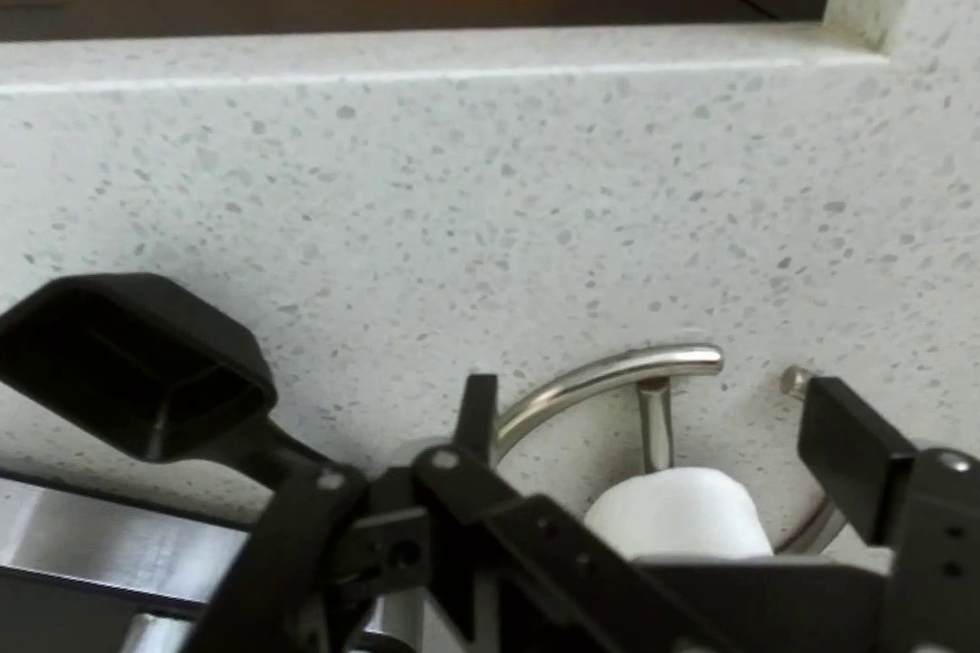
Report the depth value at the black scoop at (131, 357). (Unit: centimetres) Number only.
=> 17.4
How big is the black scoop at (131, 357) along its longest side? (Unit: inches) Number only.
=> 2.9
